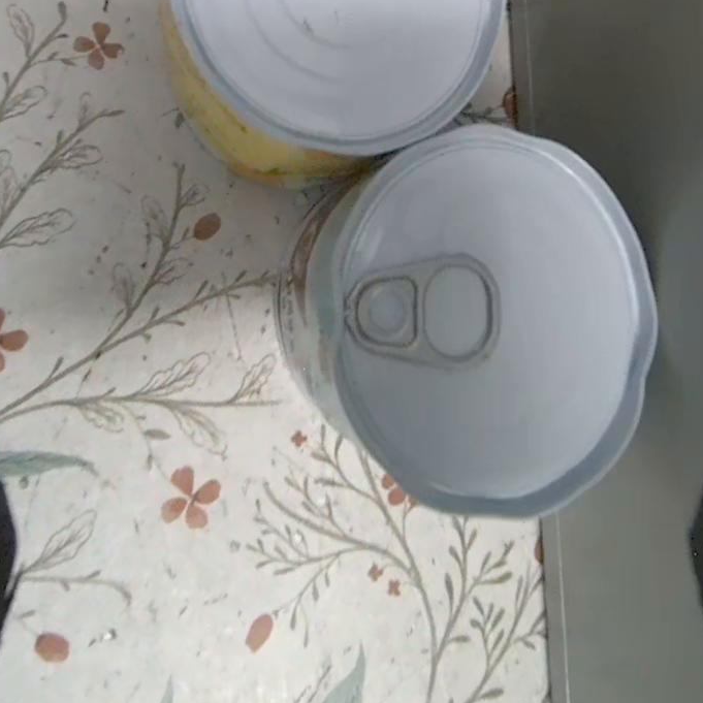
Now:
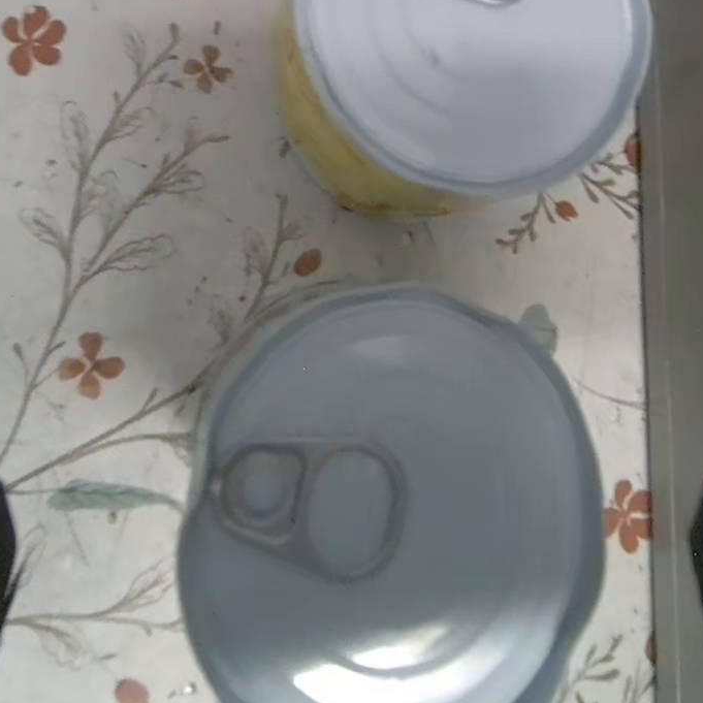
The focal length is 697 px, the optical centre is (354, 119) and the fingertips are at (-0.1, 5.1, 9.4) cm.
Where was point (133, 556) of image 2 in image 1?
[47, 518]
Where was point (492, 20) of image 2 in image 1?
out of view
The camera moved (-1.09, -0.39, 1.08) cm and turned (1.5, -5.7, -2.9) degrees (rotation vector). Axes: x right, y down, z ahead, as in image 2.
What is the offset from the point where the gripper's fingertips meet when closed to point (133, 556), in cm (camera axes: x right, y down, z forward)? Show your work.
Match in image 1: (47, 518)
Lens distortion: small
With the camera's turn undone = (47, 518) rotated by (-1.5, 5.7, 2.9) degrees = (103, 512)
Shift in y = 512 - 556 = -44 px
Pixels from centre = 512 - 119 = 393 px
Depth = (focal length * move down - pixels from centre * move ahead) / shift = (697 * (-0.39) - 393 * 1.08) / (-44) = (-271.83 - 424.44) / (-44) = -696.27 / (-44) = 15.8 cm
Right of the camera ≈ -5.0 cm
Down from the camera ≈ 9.3 cm
Offset = (right, down, depth) - fingertips = (-5.0, 9.3, 15.8) - (-0.1, 5.1, 9.4) = (-4.9, 4.2, 6.4) cm
Would closing now pinch that exact spot? no
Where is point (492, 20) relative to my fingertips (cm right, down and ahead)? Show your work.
Match in image 1: out of view, so can't triangulate
Depth by eye ≈ 14.1 cm
Right of the camera = (x - centre x) * depth / focal length = (492 - 354) * 14.1 / 697 = 2.8 cm
Down from the camera = (y - centre y) * depth / focal length = (20 - 119) * 14.1 / 697 = -2.0 cm
Offset = (right, down, depth) - fingertips = (2.8, -2.0, 14.1) - (-0.1, 5.1, 9.4) = (2.9, -7.1, 4.7) cm
Would closing now pinch that exact spot? no
